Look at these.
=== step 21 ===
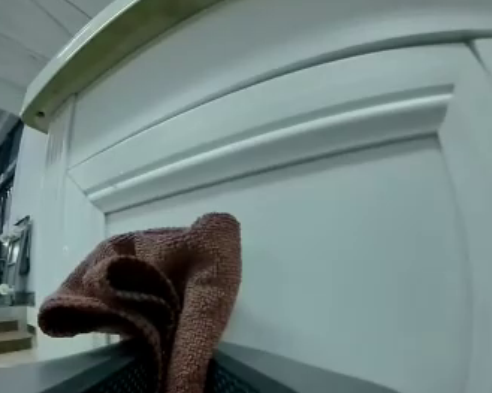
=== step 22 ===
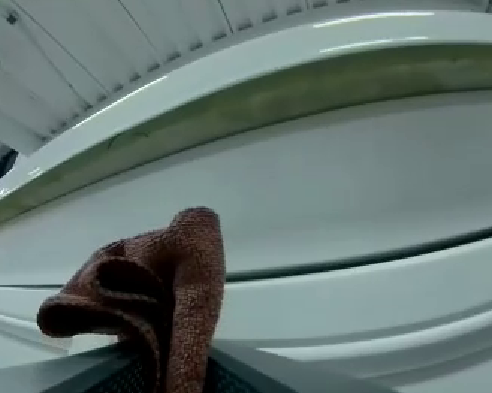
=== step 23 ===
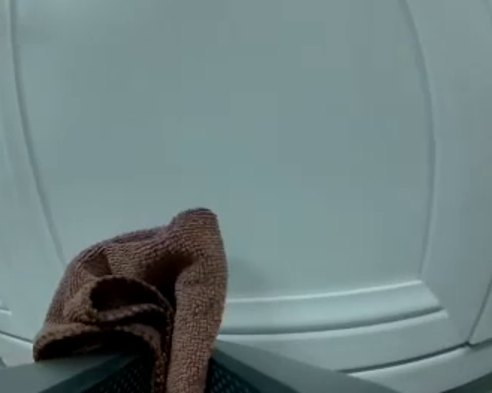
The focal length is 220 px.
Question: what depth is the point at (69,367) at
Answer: 4.8 cm

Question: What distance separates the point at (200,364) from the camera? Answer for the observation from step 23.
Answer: 7.2 cm

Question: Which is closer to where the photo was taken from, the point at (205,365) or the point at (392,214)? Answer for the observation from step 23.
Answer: the point at (205,365)

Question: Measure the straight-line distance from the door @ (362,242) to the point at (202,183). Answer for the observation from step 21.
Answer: 8.2 cm

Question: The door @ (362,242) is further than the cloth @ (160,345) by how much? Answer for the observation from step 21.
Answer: 2.1 cm

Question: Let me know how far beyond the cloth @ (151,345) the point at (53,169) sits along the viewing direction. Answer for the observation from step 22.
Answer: 8.7 cm

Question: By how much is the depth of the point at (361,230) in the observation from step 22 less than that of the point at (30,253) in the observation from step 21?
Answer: 176.8 cm

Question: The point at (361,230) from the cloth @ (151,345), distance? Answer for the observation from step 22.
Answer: 11.1 cm

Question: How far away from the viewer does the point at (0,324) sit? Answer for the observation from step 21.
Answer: 100.3 cm

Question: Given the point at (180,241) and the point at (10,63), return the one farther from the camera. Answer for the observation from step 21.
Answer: the point at (10,63)

